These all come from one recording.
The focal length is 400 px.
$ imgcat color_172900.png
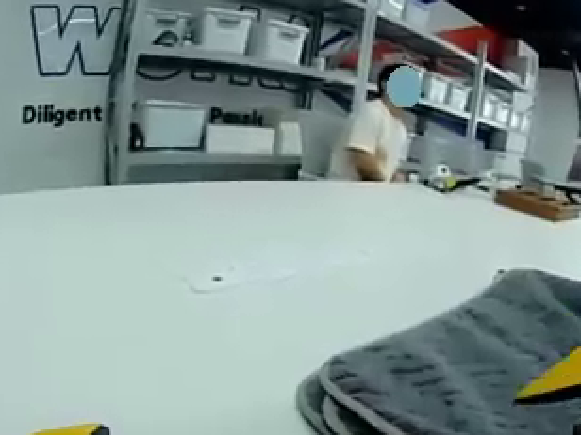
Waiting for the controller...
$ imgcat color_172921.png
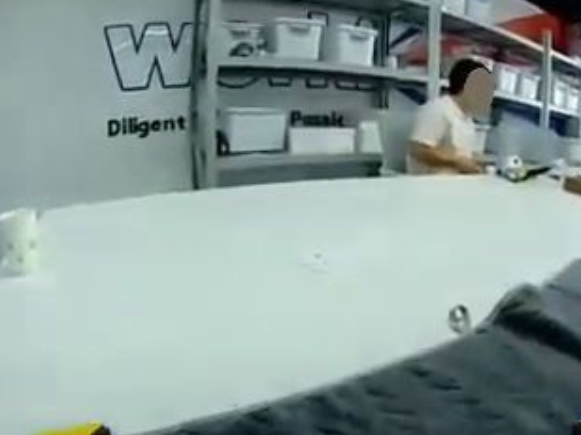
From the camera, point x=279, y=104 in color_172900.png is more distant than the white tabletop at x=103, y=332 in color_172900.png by two hundred seventy-seven centimetres.
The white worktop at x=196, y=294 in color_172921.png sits forty-three centimetres from the camera.
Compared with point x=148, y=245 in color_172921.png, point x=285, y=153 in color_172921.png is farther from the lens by one hundred eighty-nine centimetres.
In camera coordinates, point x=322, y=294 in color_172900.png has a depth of forty-one centimetres.
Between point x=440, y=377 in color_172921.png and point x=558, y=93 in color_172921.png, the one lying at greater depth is point x=558, y=93 in color_172921.png.
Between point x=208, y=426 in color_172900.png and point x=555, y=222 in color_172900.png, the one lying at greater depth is point x=555, y=222 in color_172900.png.
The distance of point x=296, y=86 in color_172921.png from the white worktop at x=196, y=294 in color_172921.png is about two hundred sixty-eight centimetres.
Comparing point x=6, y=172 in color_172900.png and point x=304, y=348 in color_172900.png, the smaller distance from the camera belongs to point x=304, y=348 in color_172900.png.
